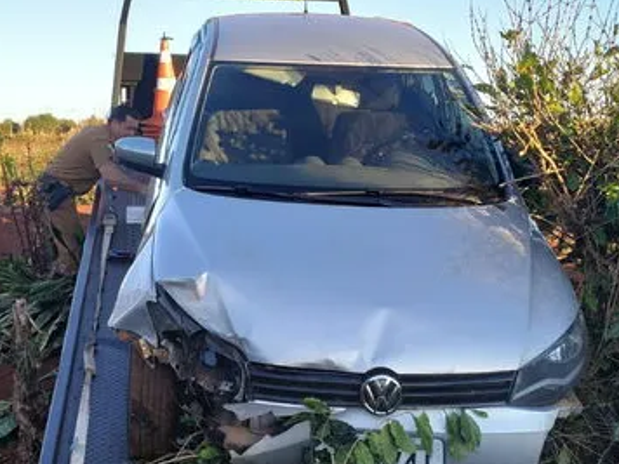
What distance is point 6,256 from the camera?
8423 millimetres

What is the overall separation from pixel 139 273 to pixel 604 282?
2.01 metres

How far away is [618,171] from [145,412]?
2.33 metres

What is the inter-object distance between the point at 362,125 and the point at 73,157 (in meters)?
3.79

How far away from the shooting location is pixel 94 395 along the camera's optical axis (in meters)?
4.84

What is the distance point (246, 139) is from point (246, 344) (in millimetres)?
1615

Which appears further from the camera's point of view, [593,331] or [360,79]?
[360,79]

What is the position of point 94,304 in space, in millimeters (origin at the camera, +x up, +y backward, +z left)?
(-420, -5565, 1238)

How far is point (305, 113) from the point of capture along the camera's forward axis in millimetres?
5191

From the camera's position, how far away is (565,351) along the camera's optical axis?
3.87 metres

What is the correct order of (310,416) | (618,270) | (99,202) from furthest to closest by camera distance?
(99,202)
(618,270)
(310,416)

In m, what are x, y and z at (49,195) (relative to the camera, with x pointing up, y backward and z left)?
(0.30, -7.81, 2.11)

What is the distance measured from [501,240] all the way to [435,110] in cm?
119

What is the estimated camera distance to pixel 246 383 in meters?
3.66

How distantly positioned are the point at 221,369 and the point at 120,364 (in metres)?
1.48

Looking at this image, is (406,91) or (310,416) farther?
(406,91)

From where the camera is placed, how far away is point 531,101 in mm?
4572

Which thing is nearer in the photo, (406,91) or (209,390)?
(209,390)

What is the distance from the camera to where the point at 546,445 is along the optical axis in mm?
4081

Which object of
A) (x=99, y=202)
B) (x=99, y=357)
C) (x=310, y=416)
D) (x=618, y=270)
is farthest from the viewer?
(x=99, y=202)

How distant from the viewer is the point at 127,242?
6.22 meters

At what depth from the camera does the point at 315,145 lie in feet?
16.5

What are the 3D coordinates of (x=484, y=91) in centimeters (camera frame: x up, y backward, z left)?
(68, -484, -84)
